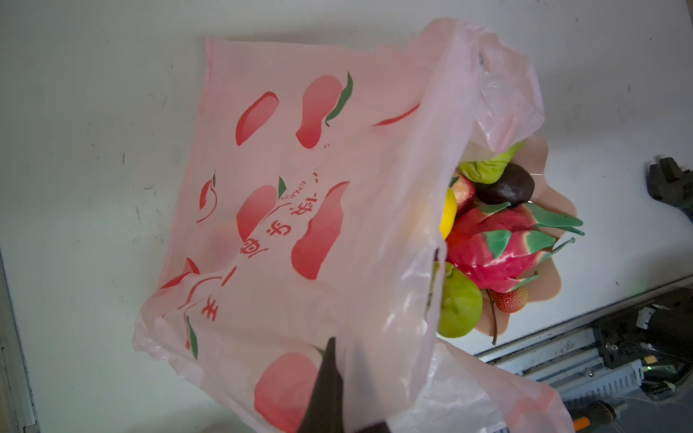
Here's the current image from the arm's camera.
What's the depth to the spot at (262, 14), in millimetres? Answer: 340 millimetres
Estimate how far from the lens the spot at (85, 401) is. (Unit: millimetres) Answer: 289 millimetres
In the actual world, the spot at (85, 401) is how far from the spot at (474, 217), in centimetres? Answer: 51.1 centimetres
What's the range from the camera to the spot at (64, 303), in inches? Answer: 11.3 inches
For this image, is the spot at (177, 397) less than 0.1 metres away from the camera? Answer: no
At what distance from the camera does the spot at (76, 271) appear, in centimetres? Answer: 29.0 centimetres
